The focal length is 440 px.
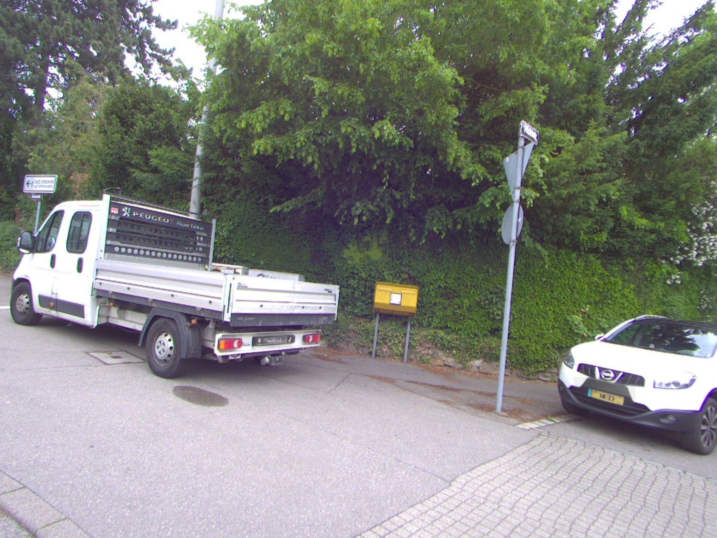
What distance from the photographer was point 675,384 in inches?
207

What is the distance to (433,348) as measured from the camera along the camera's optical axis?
9.07 metres

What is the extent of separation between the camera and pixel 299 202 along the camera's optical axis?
7979mm

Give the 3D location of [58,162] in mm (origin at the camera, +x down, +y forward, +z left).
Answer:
(-2975, 12836, 8728)

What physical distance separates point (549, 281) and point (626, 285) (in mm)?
1795

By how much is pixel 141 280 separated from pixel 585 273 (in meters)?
8.20

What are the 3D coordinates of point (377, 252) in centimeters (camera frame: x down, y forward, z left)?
(-31, 904, -39)

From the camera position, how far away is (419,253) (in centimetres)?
897

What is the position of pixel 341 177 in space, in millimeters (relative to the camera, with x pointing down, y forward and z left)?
(-1636, 8310, 318)

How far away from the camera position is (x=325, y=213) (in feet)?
29.1

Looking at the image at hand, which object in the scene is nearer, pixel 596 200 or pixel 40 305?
pixel 40 305

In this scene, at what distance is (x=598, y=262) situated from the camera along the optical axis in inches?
358

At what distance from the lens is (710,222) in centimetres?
927

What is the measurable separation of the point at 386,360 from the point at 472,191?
11.9ft

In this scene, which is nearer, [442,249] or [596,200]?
[596,200]

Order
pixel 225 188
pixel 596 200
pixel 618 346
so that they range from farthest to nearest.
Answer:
pixel 225 188, pixel 596 200, pixel 618 346

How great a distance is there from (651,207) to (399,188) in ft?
17.6

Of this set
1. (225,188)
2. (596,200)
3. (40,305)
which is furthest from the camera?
(225,188)

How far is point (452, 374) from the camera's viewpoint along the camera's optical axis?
856 centimetres

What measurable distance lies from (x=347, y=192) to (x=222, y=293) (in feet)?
12.6

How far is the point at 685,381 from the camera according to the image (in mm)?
5297

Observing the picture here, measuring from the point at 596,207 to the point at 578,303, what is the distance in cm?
191

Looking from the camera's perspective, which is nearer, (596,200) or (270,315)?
(270,315)
